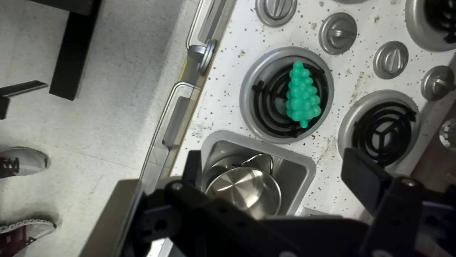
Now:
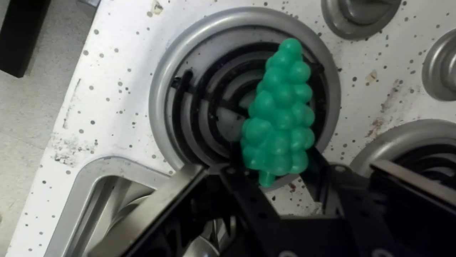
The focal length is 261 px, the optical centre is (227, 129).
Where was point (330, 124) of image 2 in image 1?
[330, 98]
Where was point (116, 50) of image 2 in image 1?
[223, 75]
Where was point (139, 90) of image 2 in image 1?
[234, 94]
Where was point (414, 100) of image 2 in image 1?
[371, 81]
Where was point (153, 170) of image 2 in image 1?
[241, 135]
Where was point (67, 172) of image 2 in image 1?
[198, 141]
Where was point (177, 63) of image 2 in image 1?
[255, 78]
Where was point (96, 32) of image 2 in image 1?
[214, 68]
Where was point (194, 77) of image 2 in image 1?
[262, 83]
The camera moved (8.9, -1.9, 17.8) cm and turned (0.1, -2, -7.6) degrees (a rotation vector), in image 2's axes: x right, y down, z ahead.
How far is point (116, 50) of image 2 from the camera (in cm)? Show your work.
In image 1: (223, 75)
Lens distortion: small
Corrected for the turn = (223, 75) rotated by (-0.1, 2, 7.6) degrees = (239, 76)
Parallax in x = 239 − 116 = 123 px
Pixels from centre = 239 − 227 = 12 px
Depth = (focal length × move right − pixels from centre × move ahead) / parallax = (261 × 8.9 − 12 × 17.8) / 123 = (2322.9 − 213.6) / 123 = 2109.3 / 123 = 17.1 cm
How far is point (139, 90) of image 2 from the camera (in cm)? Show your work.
In image 1: (234, 94)
Lens distortion: small
Corrected for the turn = (234, 94) rotated by (-0.1, 2, 7.6) degrees = (248, 96)
Parallax in x = 248 − 139 = 109 px
Pixels from centre = 248 − 227 = 21 px
Depth = (focal length × move right − pixels from centre × move ahead) / parallax = (261 × 8.9 − 21 × 17.8) / 109 = (2322.9 − 373.8) / 109 = 1949.1 / 109 = 17.9 cm
